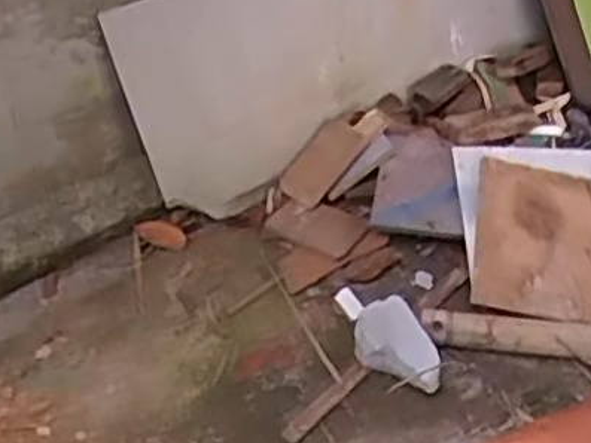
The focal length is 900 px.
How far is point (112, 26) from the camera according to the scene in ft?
5.28

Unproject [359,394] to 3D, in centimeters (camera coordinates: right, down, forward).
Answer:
(10.9, 29.3, 151.7)

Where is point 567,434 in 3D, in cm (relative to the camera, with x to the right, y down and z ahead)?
(12.9, 10.1, 41.4)

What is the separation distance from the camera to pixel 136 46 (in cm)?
164.8

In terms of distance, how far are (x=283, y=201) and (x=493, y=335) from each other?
1.664 feet

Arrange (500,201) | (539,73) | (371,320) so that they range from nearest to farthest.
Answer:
(371,320) < (500,201) < (539,73)

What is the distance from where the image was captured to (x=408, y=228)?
1.72 meters

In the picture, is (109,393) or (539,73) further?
(539,73)

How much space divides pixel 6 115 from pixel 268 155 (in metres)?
0.51

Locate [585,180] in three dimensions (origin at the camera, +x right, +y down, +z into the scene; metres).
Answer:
(0.588, -0.083, 1.767)

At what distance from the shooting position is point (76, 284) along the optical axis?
5.615 feet

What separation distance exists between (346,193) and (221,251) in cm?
26.9

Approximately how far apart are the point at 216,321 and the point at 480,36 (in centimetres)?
90.2

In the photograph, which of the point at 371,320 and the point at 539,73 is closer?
the point at 371,320

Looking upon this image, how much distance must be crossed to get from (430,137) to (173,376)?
0.71 m

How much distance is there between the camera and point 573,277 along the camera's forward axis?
1619 mm

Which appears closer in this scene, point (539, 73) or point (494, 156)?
point (494, 156)

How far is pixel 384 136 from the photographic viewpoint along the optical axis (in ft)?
5.91

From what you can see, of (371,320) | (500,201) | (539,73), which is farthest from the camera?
(539,73)

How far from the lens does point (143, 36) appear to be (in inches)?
64.70

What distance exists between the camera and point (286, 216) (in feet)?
5.83

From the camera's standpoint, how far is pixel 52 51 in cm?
157.7

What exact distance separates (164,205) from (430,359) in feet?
2.06
